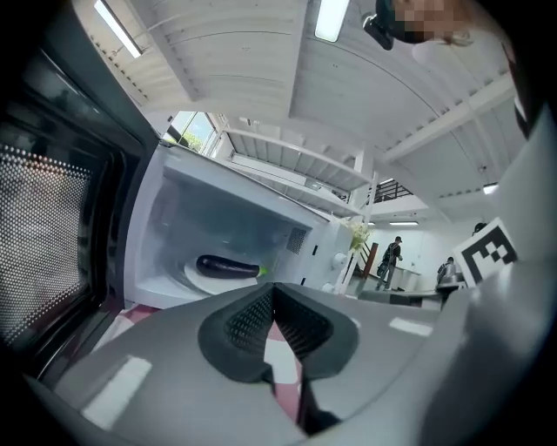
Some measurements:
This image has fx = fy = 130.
- foreground pick, point 327,290 vs point 334,115: point 327,290
- the aubergine at 227,266 distance from viewpoint: 9.6 inches
- camera depth of point 313,283: 10.5 inches
- farther from camera (point 359,146 vs point 357,267): point 357,267
- point 287,117 camera depth: 72.3 inches
